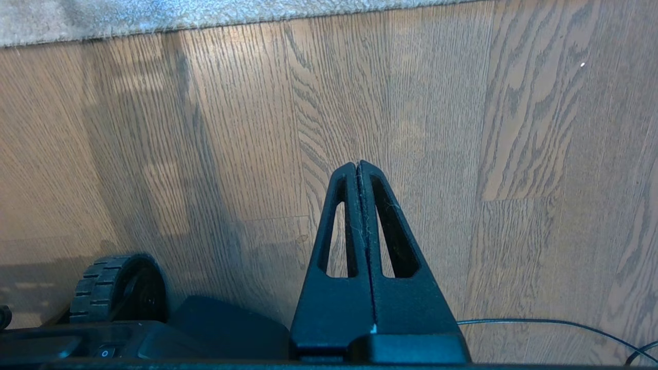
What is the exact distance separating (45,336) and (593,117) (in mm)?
711

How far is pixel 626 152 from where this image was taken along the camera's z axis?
0.462 metres

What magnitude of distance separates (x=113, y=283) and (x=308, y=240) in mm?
268

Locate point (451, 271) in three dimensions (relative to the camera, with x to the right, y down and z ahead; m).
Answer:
(0.196, 0.134, 0.534)

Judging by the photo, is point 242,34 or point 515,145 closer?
point 242,34

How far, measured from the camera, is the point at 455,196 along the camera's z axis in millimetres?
481

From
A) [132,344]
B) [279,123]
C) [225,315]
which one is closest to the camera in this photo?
[132,344]

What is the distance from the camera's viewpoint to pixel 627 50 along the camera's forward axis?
15.99 inches

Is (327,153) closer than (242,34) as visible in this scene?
No

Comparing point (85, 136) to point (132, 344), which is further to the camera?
point (85, 136)

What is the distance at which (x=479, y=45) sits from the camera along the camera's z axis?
1.318ft

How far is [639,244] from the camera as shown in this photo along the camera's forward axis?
52.6cm

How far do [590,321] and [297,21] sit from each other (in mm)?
694

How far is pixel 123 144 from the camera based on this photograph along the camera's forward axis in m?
0.458

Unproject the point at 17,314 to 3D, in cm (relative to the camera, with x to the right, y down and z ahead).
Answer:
(-54.8, 22.0, 58.1)

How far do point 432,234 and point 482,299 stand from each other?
0.531 feet

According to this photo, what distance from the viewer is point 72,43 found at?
1.330ft

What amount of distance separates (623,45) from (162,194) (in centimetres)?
64.3

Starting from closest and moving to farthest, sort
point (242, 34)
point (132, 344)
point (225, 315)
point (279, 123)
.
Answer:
point (132, 344), point (242, 34), point (279, 123), point (225, 315)

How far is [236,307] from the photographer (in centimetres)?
54.3

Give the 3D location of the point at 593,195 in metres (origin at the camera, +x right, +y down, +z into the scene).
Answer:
(0.392, 0.009, 0.486)

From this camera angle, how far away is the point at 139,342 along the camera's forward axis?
1.123 feet

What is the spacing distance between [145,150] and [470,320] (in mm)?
589
